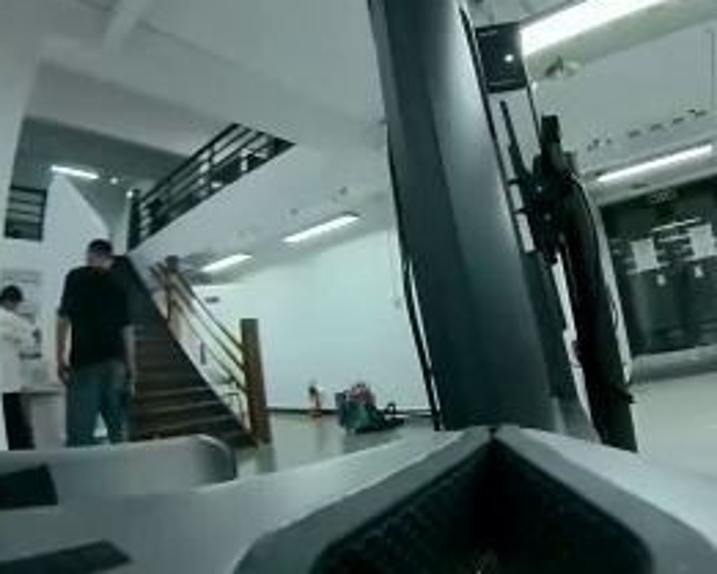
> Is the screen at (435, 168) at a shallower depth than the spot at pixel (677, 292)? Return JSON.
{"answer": true}
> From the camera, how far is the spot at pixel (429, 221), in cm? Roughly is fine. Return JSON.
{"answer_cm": 18}
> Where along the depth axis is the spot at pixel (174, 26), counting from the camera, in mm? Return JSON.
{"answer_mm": 2014}
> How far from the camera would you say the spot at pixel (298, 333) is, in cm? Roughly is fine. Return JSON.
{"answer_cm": 572}
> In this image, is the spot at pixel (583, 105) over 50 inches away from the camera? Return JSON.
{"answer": true}
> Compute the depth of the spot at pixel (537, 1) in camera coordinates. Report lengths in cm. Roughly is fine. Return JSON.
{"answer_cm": 176}
